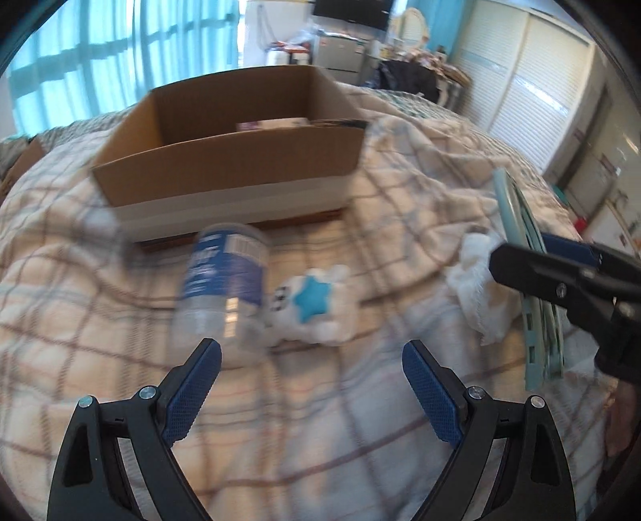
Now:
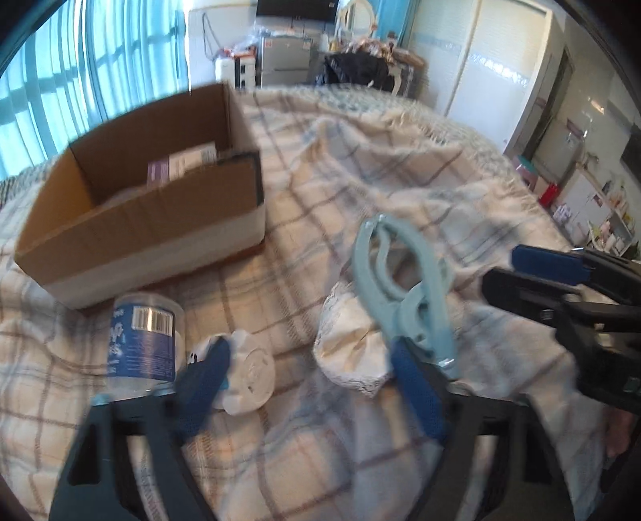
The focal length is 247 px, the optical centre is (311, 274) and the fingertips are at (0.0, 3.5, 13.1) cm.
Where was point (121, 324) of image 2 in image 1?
[215, 246]
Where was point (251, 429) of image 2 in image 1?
[327, 369]
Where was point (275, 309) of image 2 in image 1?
[354, 264]
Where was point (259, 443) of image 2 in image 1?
[336, 382]
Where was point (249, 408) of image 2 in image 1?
[340, 339]
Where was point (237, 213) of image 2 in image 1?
[335, 173]
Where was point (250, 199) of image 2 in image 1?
[350, 163]
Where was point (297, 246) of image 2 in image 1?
[373, 217]
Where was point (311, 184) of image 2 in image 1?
[383, 170]
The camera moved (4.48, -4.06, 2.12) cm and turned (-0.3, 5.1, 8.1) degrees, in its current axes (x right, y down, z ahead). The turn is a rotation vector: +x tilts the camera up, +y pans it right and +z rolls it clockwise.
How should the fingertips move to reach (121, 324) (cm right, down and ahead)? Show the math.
Match in image 1: (215, 246)
Lens distortion: too large to triangulate
Depth by eye ~ 12.3 cm
Right of the camera ~ -12.2 cm
Down from the camera ~ 3.2 cm
Offset = (right, down, depth) - fingertips = (-12.2, 3.2, 12.3) - (0.0, 3.5, 13.1) = (-12.2, -0.3, -0.8) cm
Between the fingers? no
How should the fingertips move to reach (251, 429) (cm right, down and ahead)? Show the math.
Match in image 1: (327, 369)
Lens distortion: too large to triangulate
Depth by eye ~ 13.9 cm
Right of the camera ~ -4.0 cm
Down from the camera ~ 10.4 cm
Offset = (right, down, depth) - fingertips = (-4.0, 10.4, 13.9) - (0.0, 3.5, 13.1) = (-4.0, 6.9, 0.8) cm
Between the fingers? no
